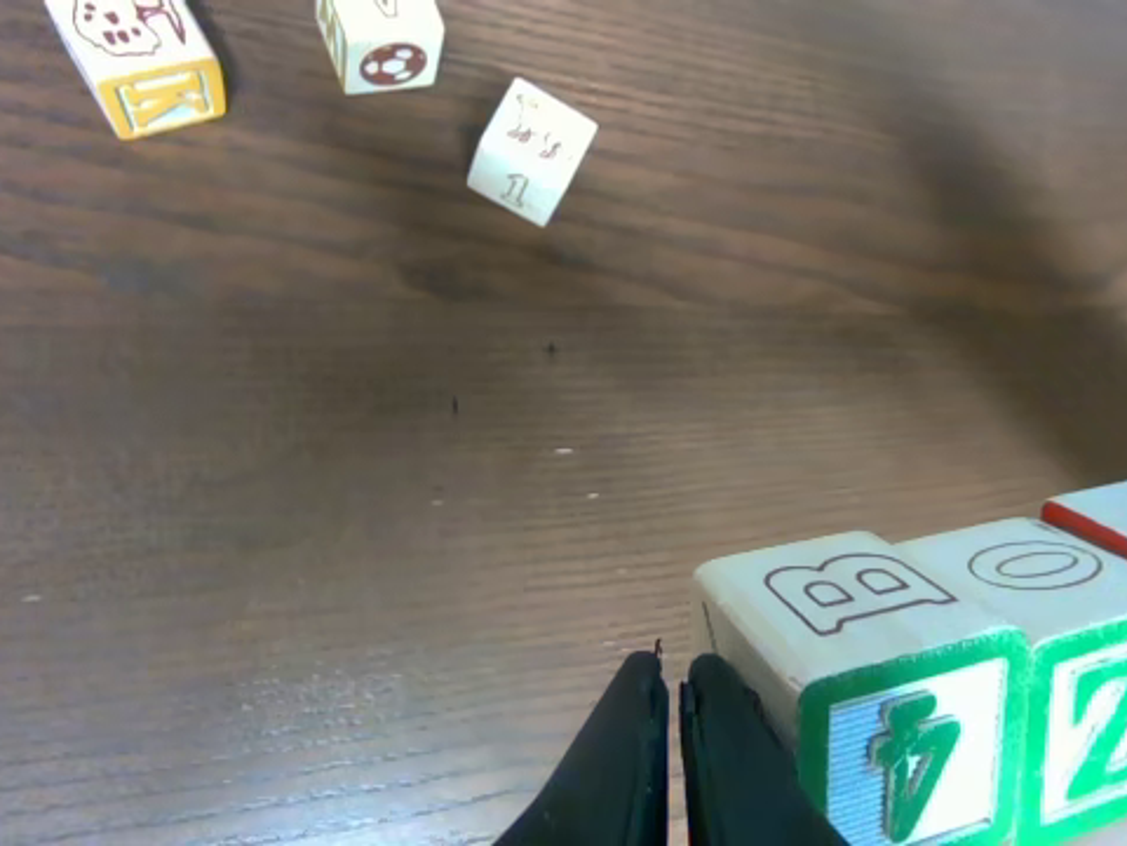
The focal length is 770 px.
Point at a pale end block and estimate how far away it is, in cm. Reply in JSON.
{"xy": [879, 666], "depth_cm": 7.8}
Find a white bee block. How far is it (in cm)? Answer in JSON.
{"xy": [541, 132], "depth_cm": 24.3}
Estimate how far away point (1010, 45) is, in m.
0.405
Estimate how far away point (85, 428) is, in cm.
20.2
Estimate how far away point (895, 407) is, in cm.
31.9
